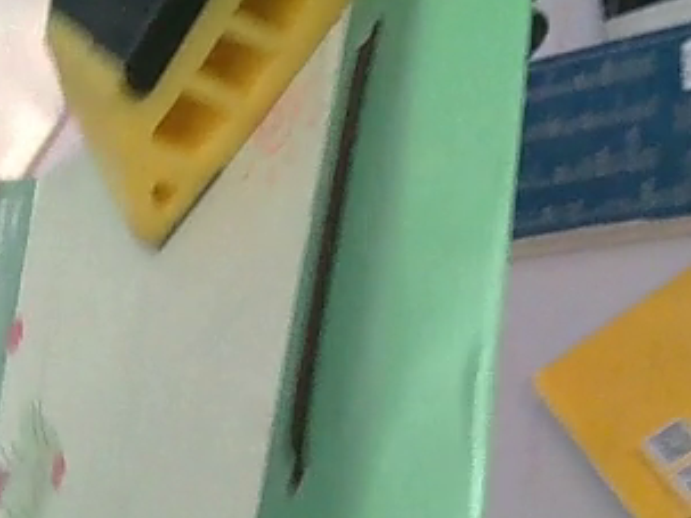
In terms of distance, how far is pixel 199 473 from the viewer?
0.127m

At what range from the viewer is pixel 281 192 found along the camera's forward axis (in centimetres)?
12.9

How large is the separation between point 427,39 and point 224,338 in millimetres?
50

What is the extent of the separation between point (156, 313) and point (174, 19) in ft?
0.159

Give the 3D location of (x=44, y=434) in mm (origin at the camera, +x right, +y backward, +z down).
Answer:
(-58, -169, 34)

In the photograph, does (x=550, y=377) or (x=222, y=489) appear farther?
(x=550, y=377)

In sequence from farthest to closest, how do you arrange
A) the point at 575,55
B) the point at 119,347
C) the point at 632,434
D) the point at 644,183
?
the point at 575,55, the point at 644,183, the point at 632,434, the point at 119,347

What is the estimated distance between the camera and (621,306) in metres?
0.412

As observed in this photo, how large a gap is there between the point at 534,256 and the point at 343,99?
341mm

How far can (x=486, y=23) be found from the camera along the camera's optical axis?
0.383ft

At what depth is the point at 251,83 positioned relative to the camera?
136mm

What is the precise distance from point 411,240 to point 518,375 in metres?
0.325

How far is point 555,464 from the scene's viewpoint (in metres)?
0.382

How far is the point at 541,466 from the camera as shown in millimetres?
384

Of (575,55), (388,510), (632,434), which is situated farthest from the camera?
(575,55)

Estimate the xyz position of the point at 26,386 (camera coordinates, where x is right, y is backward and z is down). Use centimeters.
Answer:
(-6.5, -17.9, 2.6)

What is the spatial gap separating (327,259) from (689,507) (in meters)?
0.273

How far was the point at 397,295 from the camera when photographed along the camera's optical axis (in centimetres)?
10.1

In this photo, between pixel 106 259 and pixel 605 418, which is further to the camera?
pixel 605 418

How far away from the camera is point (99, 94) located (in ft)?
0.434

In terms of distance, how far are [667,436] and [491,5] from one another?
0.276m

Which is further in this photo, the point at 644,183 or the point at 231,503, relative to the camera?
the point at 644,183

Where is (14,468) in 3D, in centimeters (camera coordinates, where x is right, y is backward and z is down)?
(-6.7, -17.4, 4.2)
